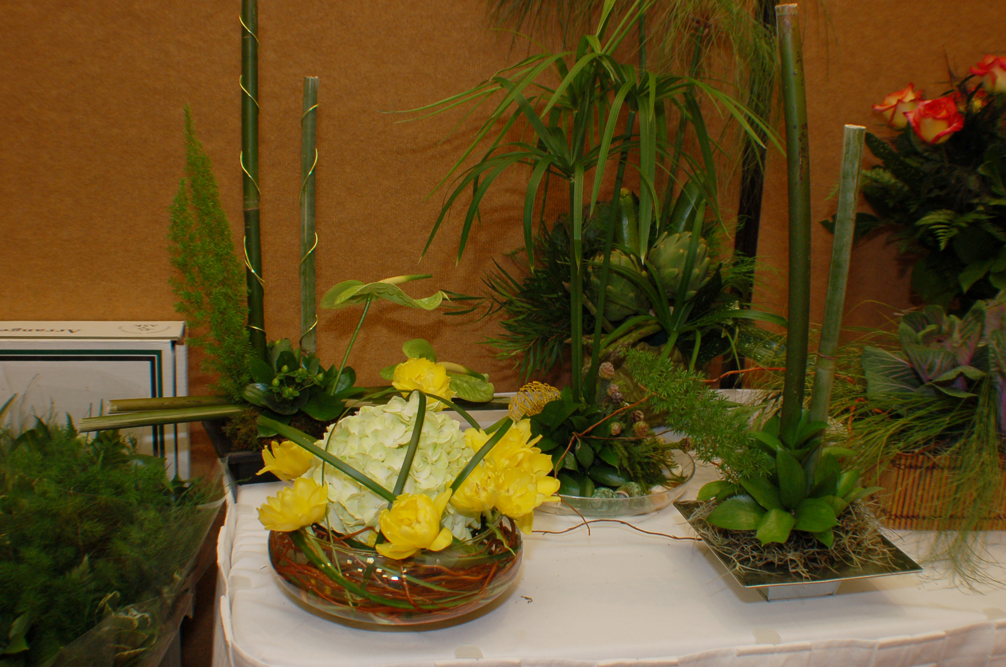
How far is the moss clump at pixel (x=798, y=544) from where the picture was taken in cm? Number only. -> 74.8
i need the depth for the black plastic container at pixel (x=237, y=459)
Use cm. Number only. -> 96.0
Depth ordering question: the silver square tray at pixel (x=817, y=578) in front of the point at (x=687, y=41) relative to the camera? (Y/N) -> Y
